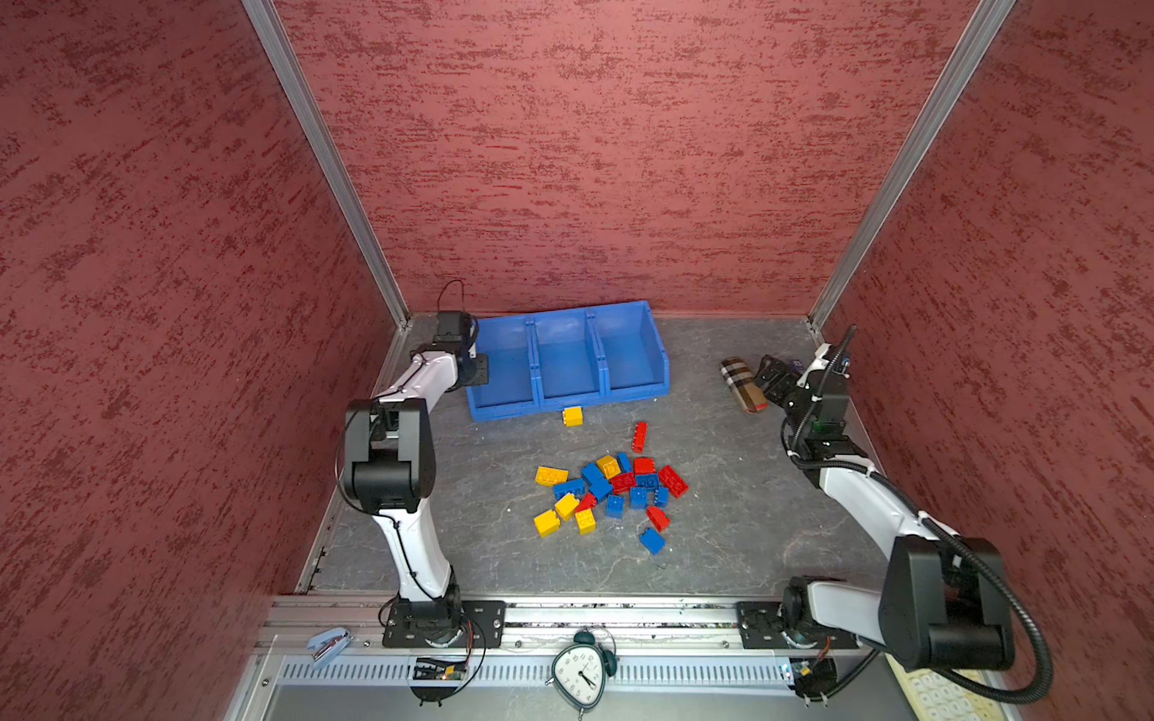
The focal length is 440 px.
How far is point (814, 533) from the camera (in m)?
0.867
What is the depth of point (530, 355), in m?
1.007
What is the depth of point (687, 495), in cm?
91.7
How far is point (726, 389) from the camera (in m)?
1.080
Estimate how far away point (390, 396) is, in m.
0.556
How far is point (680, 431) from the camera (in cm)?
101.0
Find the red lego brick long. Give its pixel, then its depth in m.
(668, 476), 0.921 m
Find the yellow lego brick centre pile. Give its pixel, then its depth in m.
(608, 464), 0.921 m
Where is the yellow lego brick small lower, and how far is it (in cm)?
(586, 524), 83.9 cm
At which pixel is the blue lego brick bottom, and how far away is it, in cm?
(650, 539), 86.1 cm
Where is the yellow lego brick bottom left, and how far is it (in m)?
(547, 524), 0.852 m
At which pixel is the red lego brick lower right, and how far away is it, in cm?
(657, 517), 86.4 cm
